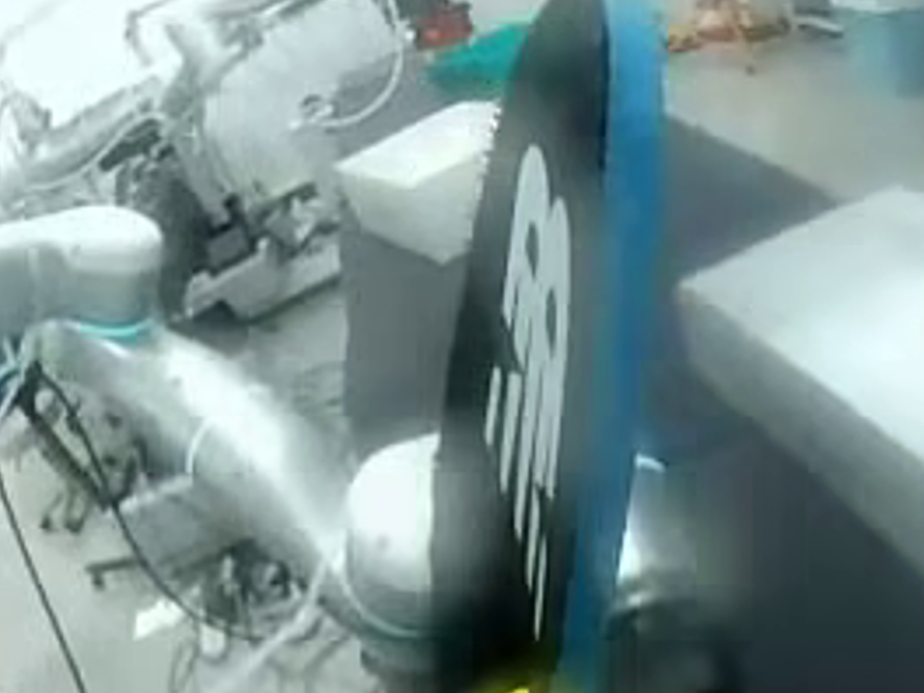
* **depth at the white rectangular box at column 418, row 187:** 1.064 meters.
